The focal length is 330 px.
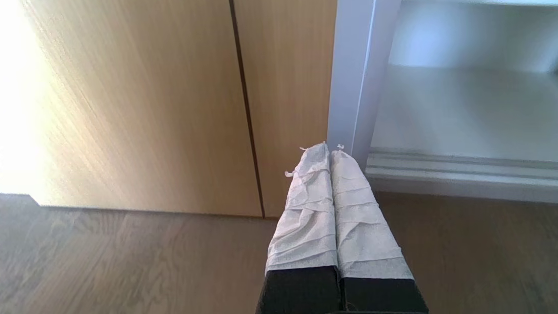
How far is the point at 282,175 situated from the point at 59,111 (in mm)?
486

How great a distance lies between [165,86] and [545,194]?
102.7 centimetres

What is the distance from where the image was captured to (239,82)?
0.596 m

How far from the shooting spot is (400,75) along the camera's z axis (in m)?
1.235

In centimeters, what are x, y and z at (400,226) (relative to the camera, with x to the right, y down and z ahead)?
(33.3, 18.9, 87.3)

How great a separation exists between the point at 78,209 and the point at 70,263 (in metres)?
0.174

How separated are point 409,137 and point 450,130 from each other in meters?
0.143

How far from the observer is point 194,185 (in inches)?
32.68

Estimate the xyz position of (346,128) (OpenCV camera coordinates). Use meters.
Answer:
(0.163, -0.069, 0.789)

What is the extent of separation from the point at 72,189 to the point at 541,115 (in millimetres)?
1448

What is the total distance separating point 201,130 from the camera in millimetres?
690

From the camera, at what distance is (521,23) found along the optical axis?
1093 millimetres

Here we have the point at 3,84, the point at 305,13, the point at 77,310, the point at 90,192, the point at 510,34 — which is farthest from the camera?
the point at 510,34

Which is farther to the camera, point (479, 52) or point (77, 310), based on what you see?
point (479, 52)

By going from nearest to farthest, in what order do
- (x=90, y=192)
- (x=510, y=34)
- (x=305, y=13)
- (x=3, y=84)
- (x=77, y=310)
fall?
(x=305, y=13), (x=3, y=84), (x=77, y=310), (x=90, y=192), (x=510, y=34)

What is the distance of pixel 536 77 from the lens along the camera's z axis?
1175 millimetres

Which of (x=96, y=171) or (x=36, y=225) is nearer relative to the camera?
(x=96, y=171)

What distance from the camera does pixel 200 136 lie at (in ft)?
2.304

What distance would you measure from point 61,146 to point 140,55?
364mm

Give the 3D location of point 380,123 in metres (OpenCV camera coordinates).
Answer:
(0.330, -0.108, 1.055)

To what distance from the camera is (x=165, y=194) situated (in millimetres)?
873

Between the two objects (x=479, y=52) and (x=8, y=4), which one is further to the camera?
(x=479, y=52)

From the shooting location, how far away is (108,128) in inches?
28.33
